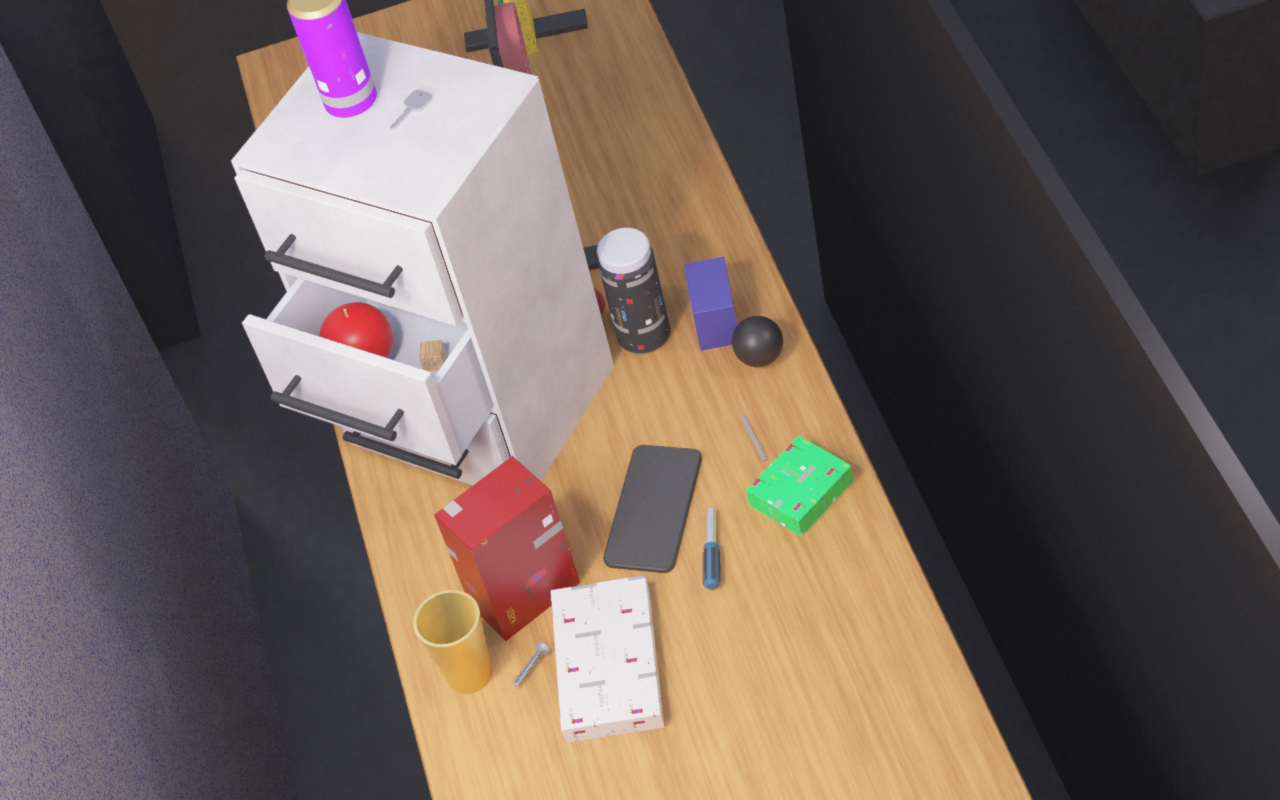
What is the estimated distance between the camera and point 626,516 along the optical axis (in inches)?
88.46

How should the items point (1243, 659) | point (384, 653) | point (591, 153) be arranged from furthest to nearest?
point (384, 653), point (591, 153), point (1243, 659)

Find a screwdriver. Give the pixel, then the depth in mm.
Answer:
(711,553), 2189 mm

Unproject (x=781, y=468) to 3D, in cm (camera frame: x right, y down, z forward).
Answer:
(14.7, 7.1, 222.9)

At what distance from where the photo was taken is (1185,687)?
216.3cm

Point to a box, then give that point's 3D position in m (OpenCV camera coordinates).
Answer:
(799, 485), at (0.164, 0.088, 2.211)

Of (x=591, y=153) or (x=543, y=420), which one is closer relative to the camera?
(x=543, y=420)

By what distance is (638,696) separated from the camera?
2085 millimetres

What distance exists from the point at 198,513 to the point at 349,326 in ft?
3.17

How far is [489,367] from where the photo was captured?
2.13 m

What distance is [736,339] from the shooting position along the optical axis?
91.64 inches

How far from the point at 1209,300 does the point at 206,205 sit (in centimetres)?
178.8

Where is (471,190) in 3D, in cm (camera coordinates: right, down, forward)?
(-15.7, -19.6, 200.4)

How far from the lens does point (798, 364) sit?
2.35 metres

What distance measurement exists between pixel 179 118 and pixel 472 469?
6.692ft

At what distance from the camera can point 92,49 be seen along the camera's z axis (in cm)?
355.5

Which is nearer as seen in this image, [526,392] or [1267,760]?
[1267,760]

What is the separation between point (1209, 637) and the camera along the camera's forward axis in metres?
2.02

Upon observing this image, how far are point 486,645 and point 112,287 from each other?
110.0 cm
